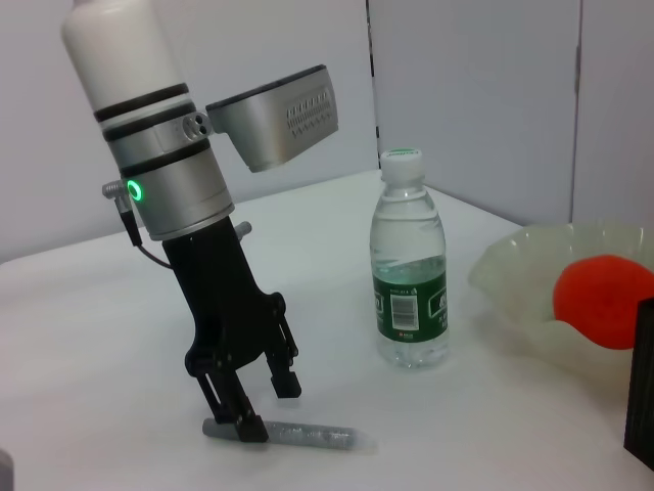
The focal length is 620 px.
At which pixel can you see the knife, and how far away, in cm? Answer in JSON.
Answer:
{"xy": [297, 437], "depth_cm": 44.2}

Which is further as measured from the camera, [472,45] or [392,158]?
[472,45]

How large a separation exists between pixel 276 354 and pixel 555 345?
0.21 m

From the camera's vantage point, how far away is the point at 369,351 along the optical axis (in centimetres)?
54.5

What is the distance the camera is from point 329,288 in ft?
2.17

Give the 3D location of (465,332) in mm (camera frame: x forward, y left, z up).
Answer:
(555, -118, -77)

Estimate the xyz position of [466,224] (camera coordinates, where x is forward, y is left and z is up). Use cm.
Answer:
(78.0, -16.7, 2.8)

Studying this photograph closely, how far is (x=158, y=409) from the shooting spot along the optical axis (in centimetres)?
50.1

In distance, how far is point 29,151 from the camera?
81.8 centimetres

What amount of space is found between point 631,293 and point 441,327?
0.15m

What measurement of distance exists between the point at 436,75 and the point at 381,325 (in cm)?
44.8

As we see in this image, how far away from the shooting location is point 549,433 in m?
0.43

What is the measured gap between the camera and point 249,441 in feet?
1.40

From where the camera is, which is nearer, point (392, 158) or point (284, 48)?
point (392, 158)

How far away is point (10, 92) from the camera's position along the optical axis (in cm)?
78.6

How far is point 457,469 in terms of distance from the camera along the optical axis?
409mm

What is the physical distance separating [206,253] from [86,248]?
54.2 cm
